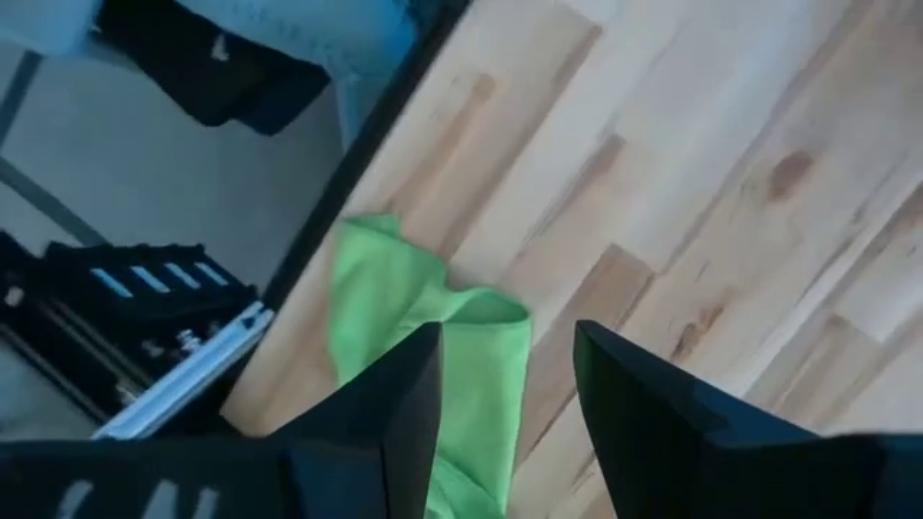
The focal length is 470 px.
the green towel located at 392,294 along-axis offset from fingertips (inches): 8.7
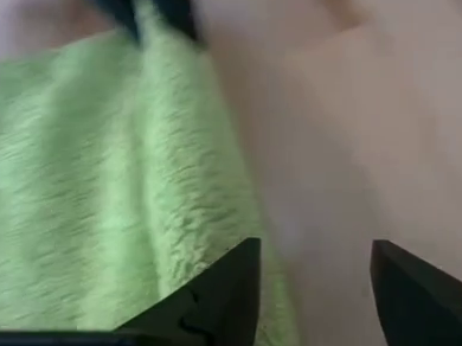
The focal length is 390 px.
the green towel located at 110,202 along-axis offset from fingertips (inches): 1.6
